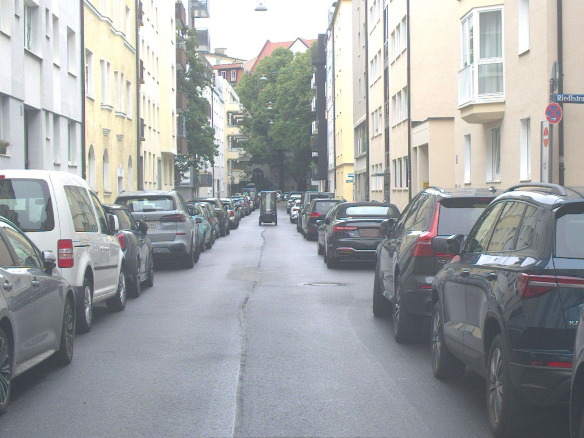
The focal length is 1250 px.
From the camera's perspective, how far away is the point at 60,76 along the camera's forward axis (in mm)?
34175

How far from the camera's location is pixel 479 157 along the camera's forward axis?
35.3 metres

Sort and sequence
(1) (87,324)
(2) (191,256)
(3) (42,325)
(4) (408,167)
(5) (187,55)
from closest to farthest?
1. (3) (42,325)
2. (1) (87,324)
3. (2) (191,256)
4. (4) (408,167)
5. (5) (187,55)

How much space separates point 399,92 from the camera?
185ft

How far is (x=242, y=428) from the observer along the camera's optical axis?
26.9 ft

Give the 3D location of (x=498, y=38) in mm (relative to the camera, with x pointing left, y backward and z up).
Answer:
(-5029, -30542, 4379)

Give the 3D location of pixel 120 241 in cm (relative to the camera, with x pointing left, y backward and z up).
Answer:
(215, -1566, -28)

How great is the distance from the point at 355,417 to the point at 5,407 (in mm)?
2392

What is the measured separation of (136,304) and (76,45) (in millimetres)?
21683

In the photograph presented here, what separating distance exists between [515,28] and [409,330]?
17966 millimetres

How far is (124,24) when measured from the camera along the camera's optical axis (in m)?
49.5

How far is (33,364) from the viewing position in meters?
9.55

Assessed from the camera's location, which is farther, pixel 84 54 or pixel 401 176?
pixel 401 176

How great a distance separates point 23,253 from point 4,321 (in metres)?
1.45

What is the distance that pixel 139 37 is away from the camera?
55931 millimetres

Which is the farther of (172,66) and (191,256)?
(172,66)

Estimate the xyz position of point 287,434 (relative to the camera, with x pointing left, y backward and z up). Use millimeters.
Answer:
(30, -7922, -1355)

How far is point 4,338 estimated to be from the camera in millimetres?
8511

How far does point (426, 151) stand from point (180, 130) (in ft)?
88.0

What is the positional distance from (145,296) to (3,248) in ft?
32.8

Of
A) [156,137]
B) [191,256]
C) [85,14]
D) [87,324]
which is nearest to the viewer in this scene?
[87,324]

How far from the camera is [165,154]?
67569 millimetres
